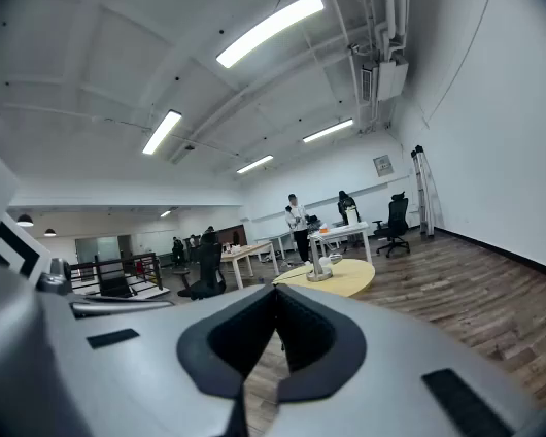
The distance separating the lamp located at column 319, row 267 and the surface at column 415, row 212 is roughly 4.3 metres.
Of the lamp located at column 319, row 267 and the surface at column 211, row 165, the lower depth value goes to the lamp located at column 319, row 267.
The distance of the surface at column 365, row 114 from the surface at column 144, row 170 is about 5.9 metres.
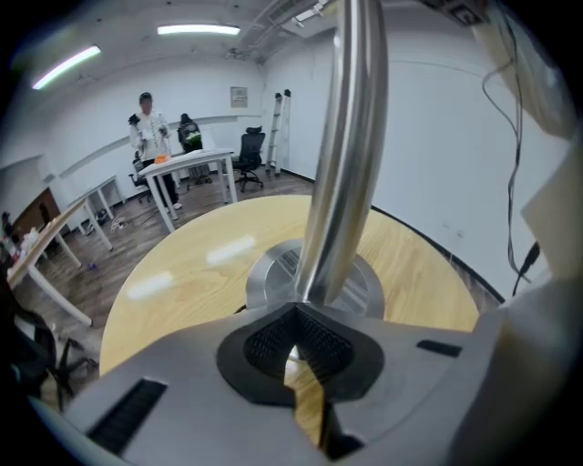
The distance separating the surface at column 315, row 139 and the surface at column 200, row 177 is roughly 2.6 metres.
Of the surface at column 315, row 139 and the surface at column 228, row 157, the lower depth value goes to the surface at column 228, row 157.
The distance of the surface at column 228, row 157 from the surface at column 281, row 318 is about 1.5 metres.
